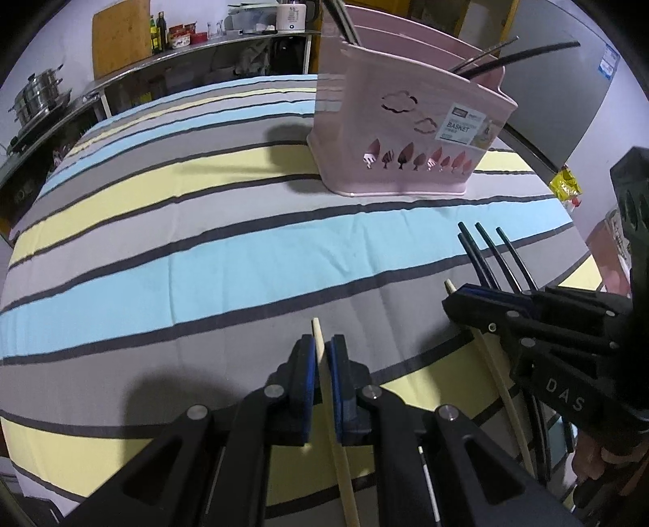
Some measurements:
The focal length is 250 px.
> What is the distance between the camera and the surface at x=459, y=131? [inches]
6 inches from the camera.
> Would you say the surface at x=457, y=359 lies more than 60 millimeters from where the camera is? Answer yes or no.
yes
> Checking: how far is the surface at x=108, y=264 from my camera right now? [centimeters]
Maybe 13 centimeters.
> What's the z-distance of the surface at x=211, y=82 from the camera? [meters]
That's 0.96 meters.
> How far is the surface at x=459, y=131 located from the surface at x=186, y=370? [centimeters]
Close to 23 centimeters.
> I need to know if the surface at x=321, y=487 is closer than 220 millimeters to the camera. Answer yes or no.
yes
